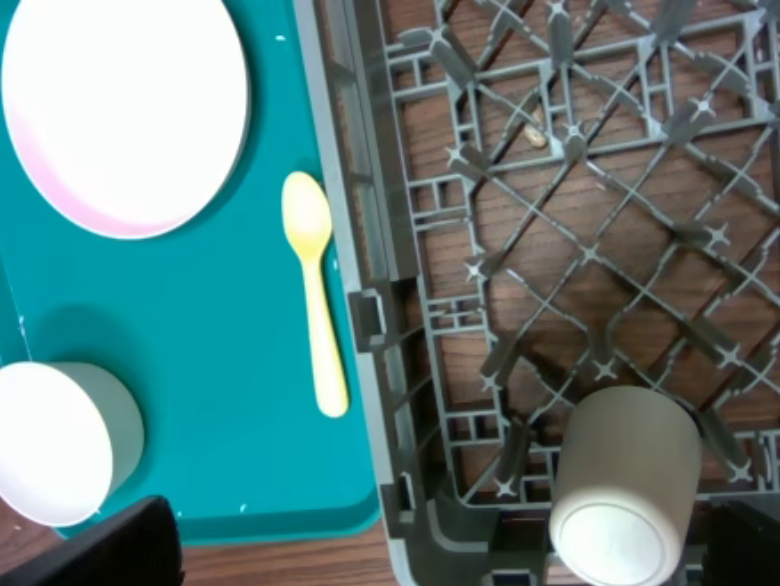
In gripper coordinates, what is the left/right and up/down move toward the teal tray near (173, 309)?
In gripper coordinates, pointing the fingers straight at the teal tray near (173, 309) calls for a shift of 19.2 centimeters to the left and 9.4 centimeters down.

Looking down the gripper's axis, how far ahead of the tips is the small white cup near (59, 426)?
Around 25.9 centimeters forward.

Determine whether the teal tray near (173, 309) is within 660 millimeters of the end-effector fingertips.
Yes.

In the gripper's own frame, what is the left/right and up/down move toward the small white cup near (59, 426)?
It's 26.8 centimeters to the left and 16.4 centimeters down in the gripper's frame.

